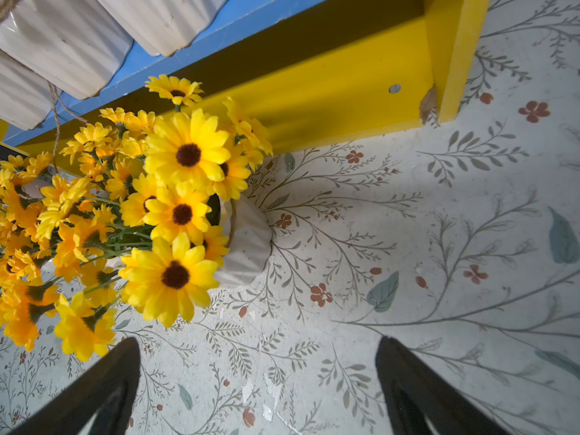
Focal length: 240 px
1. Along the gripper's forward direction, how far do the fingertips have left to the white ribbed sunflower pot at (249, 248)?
Moving straight along its axis, the tool tip reaches the level of the white ribbed sunflower pot at (249, 248) after 11.7 cm.
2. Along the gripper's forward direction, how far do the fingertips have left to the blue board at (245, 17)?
Moving straight along its axis, the tool tip reaches the level of the blue board at (245, 17) after 12.1 cm.
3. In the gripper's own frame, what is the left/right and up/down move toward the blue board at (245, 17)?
Aligning the claw with the blue board at (245, 17) in the gripper frame takes 1.2 cm left and 12.1 cm up.
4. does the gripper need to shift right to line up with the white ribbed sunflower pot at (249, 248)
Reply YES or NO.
NO.
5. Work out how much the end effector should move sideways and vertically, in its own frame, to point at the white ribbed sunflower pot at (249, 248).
To center the white ribbed sunflower pot at (249, 248) on the tool axis, the gripper moves 1.3 cm left and 3.4 cm down.
